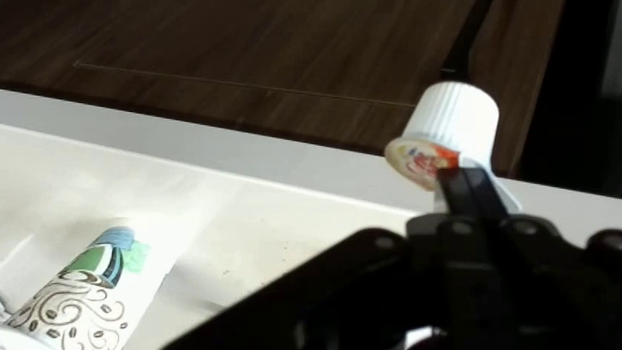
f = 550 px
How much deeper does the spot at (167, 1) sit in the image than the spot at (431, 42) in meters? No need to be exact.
About 0.15 m.
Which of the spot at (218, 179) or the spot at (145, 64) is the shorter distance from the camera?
The spot at (218, 179).
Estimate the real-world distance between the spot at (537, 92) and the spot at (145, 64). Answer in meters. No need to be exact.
About 0.32 m.
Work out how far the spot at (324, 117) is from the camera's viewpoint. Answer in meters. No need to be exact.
About 0.38 m.
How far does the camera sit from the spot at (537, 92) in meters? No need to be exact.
About 0.37 m.
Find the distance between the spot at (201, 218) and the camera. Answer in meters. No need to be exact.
About 0.40 m.
